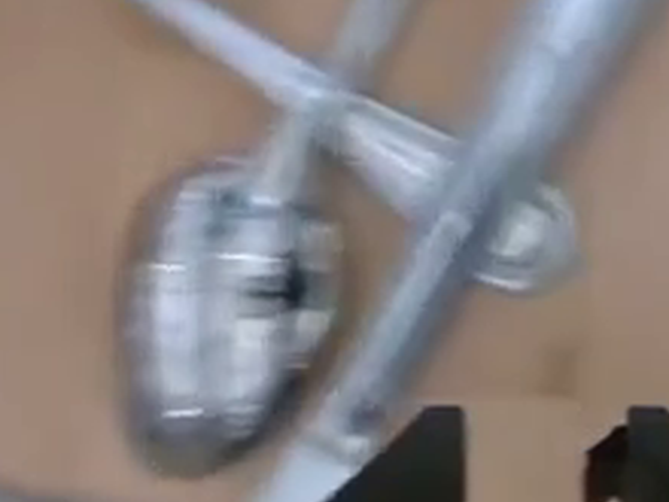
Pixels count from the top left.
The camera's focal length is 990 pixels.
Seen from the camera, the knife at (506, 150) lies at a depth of 17.6 centimetres.
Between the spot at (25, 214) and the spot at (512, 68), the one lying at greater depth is the spot at (25, 214).
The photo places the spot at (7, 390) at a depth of 20.1 centimetres.
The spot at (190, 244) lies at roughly 18.6 centimetres from the camera.
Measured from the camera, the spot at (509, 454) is 17.3 centimetres away.
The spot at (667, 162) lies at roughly 16.9 centimetres from the camera.
